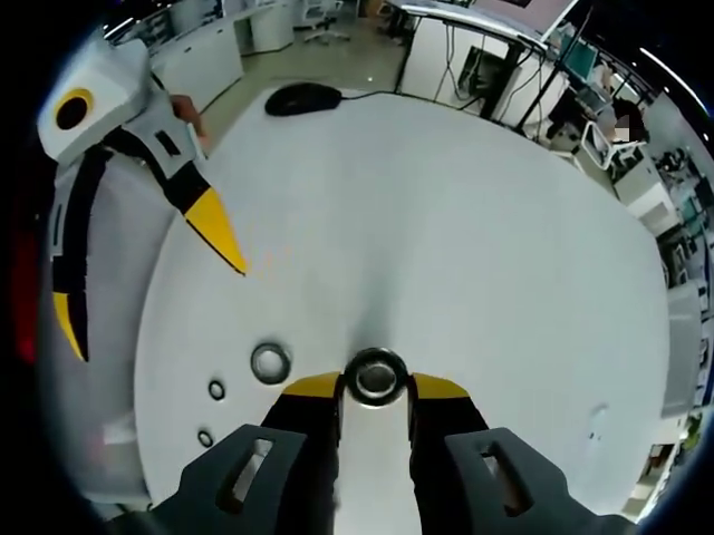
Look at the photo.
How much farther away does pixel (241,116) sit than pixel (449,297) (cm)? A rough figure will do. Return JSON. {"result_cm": 7}
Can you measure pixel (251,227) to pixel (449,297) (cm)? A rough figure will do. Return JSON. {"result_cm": 19}
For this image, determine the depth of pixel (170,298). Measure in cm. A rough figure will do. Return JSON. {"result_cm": 18}
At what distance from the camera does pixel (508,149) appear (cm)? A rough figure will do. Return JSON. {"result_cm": 27}
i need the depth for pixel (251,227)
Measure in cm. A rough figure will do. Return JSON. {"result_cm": 20}
